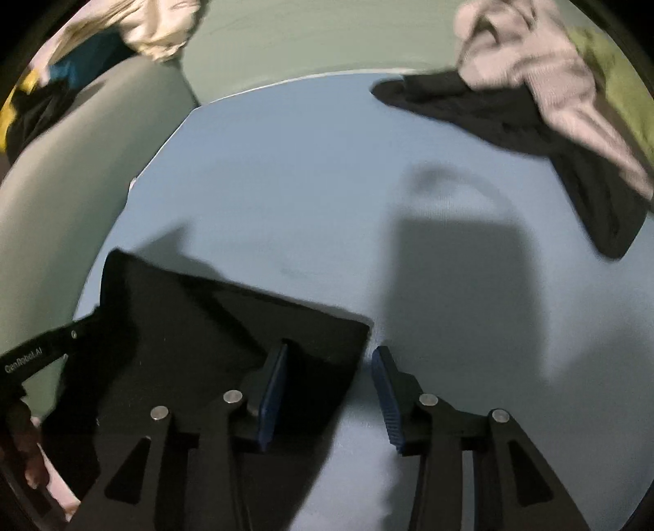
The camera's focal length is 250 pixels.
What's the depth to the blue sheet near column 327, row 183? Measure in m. Looks like 0.180 metres.
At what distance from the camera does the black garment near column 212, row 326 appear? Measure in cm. I'd estimate 14.2 centimetres.
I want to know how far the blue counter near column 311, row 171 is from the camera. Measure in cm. Approximately 19.1 centimetres.
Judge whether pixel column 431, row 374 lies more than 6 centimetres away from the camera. yes
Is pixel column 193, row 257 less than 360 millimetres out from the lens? yes
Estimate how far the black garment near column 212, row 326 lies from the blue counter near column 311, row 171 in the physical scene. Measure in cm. About 13.9 centimetres, straight-line.
